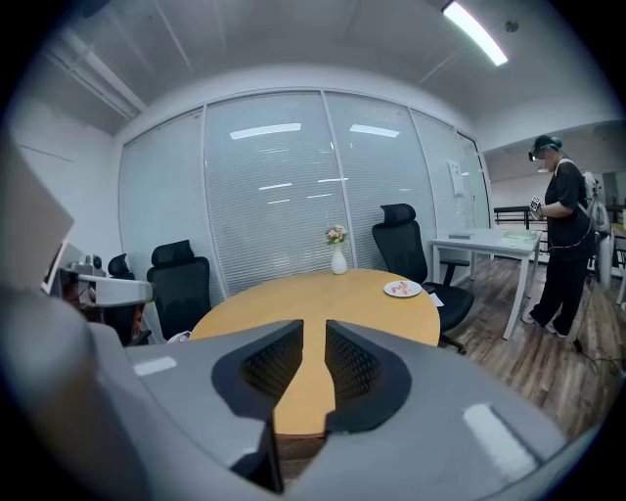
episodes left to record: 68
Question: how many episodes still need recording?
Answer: There are 68 episodes left to record.

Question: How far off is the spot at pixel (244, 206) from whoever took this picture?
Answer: about 105.0 cm

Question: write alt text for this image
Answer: Fisheye view from a gripper facing a table with a vase of flowers and a plate, with a person standing off to the right in an office.

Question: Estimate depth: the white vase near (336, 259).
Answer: about 94.0 cm

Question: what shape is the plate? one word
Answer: Round

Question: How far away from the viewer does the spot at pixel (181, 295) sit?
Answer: about 85.6 cm

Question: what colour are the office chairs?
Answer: Black

